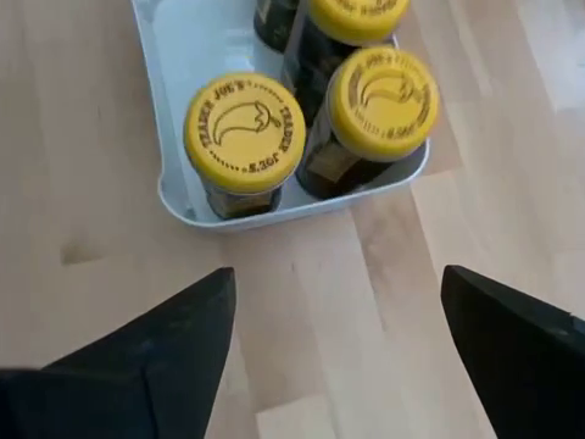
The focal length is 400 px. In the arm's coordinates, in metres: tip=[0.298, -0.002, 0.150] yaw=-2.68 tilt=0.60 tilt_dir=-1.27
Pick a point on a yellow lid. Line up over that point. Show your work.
Yellow lid: at (245, 127)
Going straight down, the gripper lands at: (294, 301)
Gap right in the picture ≈ -0.030 m
Gap up in the picture ≈ 0.065 m
Picture right, in the arm's axes = (cos(yaw), sin(yaw)) = (cos(-2.68), sin(-2.68)) = (-0.895, -0.445)
Picture up, in the arm's axes = (-sin(yaw), cos(yaw)) = (0.445, -0.895)
Move = gap right · picture right + gap up · picture up = -0.030 · (-0.895, -0.445) + 0.065 · (0.445, -0.895) = (0.056, -0.045) m
New position = tip + move = (0.298, -0.002) + (0.056, -0.045) = (0.354, -0.047) m
Length of the move = √(0.056² + (-0.045)²) = 0.072 m
Lined up before moving (within 0.02 m)? 0.072 ≥ 0.02, so no
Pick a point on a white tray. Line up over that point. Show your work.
White tray: at (201, 44)
Going straight down, the gripper lands at: (294, 301)
Gap right in the picture ≈ -0.069 m
Gap up in the picture ≈ 0.176 m
Picture right, in the arm's axes = (cos(yaw), sin(yaw)) = (cos(-2.68), sin(-2.68)) = (-0.895, -0.445)
Picture up, in the arm's axes = (-sin(yaw), cos(yaw)) = (0.445, -0.895)
Move = gap right · picture right + gap up · picture up = -0.069 · (-0.895, -0.445) + 0.176 · (0.445, -0.895) = (0.140, -0.127) m
New position = tip + move = (0.298, -0.002) + (0.140, -0.127) = (0.438, -0.129) m
Length of the move = √(0.140² + (-0.127)²) = 0.189 m
Lined up before moving (within 0.02 m)? 0.189 ≥ 0.02, so no
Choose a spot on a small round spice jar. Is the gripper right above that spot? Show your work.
Small round spice jar: at (340, 26)
Going straight down, the gripper lands at: (294, 301)
Gap right in the picture ≈ 0.010 m
Gap up in the picture ≈ 0.117 m
Picture right, in the arm's axes = (cos(yaw), sin(yaw)) = (cos(-2.68), sin(-2.68)) = (-0.895, -0.445)
Picture up, in the arm's axes = (-sin(yaw), cos(yaw)) = (0.445, -0.895)
Move = gap right · picture right + gap up · picture up = 0.010 · (-0.895, -0.445) + 0.117 · (0.445, -0.895) = (0.043, -0.109) m
New position = tip + move = (0.298, -0.002) + (0.043, -0.109) = (0.341, -0.111) m
Length of the move = √(0.043² + (-0.109)²) = 0.117 m
Lined up (within 0.02 m)? 0.117 ≥ 0.02, so no
